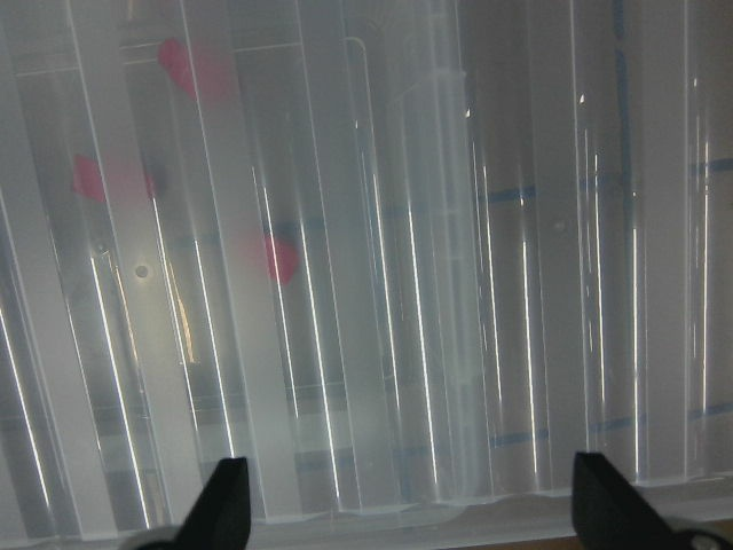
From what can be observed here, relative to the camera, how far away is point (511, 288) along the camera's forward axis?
50.1 cm

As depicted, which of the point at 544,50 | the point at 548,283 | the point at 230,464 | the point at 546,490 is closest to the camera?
the point at 230,464

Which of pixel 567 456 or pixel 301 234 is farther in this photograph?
pixel 567 456

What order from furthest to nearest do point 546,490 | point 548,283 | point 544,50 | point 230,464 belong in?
point 546,490
point 548,283
point 544,50
point 230,464

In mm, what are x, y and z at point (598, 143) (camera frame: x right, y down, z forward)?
(203, -115, 478)

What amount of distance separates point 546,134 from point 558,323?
178 millimetres

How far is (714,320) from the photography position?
51.1 cm

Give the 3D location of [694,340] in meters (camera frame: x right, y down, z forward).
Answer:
(0.313, 0.068, 0.515)

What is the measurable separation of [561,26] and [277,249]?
31.7 centimetres

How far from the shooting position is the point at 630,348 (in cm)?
51.4

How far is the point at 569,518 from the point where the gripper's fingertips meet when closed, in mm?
469

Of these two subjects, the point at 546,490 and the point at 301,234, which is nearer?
the point at 301,234

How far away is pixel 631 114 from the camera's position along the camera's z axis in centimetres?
47.4

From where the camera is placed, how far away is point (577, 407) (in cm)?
52.5

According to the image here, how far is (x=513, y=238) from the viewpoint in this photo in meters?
0.49

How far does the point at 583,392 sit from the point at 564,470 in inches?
3.35

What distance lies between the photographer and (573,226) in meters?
0.49

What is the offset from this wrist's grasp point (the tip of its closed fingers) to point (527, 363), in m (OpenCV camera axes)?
(0.139, 0.030, 0.355)

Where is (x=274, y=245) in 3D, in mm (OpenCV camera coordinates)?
(-90, -23, 483)

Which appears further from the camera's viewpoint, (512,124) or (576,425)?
(576,425)

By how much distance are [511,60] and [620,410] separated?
0.35m

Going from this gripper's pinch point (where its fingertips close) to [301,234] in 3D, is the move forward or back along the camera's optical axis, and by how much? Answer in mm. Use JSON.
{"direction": "forward", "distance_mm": 322}

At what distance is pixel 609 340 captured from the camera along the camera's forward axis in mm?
512

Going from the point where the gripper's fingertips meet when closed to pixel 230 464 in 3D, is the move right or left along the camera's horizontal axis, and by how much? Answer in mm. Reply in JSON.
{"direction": "left", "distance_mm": 48}

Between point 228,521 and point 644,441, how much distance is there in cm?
52.4

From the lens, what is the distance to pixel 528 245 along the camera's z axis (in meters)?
0.49

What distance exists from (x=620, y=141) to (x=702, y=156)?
7.9cm
